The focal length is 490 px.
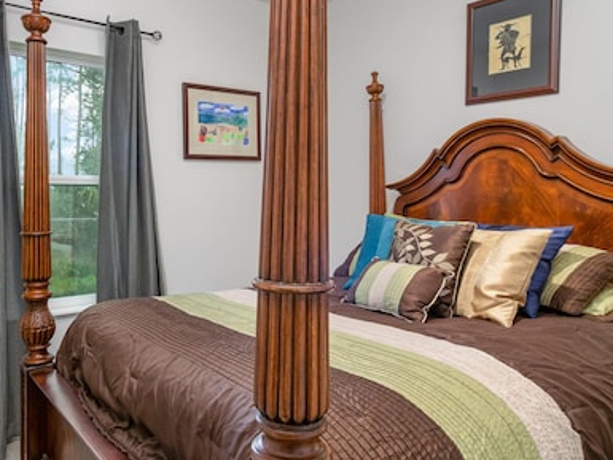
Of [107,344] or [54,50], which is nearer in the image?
[107,344]

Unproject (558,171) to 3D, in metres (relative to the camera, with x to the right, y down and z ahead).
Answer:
(1.17, -0.29, 2.53)

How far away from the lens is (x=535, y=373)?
147 cm

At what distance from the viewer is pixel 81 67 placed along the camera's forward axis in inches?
110

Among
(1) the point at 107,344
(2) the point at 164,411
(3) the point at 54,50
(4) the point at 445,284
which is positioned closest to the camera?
(2) the point at 164,411

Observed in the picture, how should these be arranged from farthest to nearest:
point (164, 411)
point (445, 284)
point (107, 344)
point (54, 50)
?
point (54, 50)
point (445, 284)
point (107, 344)
point (164, 411)

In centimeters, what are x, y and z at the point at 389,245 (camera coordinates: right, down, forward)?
(39, 7, 253)

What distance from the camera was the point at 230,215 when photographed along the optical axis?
354 cm

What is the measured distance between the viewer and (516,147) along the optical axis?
2.67m

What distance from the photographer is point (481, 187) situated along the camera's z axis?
2789 mm

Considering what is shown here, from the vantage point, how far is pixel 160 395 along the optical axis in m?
1.29

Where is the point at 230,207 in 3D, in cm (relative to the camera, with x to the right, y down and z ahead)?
(-57, -17, 353)

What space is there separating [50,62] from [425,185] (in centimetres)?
235

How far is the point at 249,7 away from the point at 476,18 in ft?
5.30

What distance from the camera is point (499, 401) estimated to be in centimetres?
127

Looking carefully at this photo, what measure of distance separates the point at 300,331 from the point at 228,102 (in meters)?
3.02

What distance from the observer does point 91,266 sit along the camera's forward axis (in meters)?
2.88

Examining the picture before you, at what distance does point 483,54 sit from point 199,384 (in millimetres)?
2474

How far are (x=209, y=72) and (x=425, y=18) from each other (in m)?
1.45

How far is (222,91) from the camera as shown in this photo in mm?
3418

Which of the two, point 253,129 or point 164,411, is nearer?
point 164,411

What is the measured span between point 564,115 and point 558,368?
5.13 ft

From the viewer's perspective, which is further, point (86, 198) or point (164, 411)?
point (86, 198)
